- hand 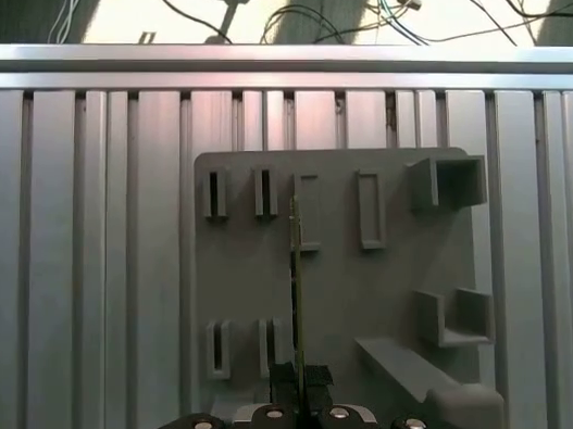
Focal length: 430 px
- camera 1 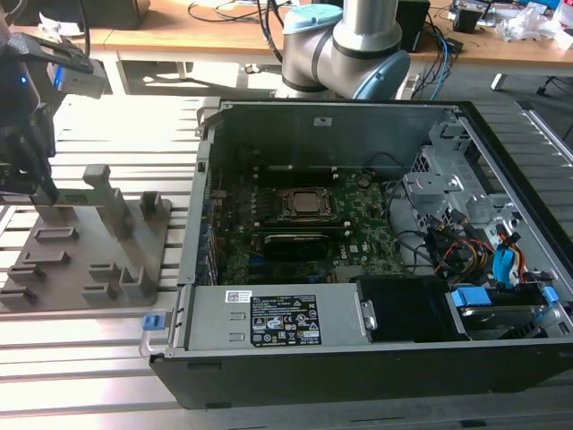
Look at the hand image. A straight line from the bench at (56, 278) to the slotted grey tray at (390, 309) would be 25 cm long.
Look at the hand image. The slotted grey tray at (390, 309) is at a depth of 32 cm.
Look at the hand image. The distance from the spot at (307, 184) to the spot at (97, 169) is 16 cm.
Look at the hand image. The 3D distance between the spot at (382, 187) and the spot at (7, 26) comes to 129 cm.
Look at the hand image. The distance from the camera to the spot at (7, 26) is 115 cm.
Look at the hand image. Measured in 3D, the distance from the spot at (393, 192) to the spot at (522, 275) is 12 cm.
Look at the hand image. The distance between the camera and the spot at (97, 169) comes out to 32 cm.
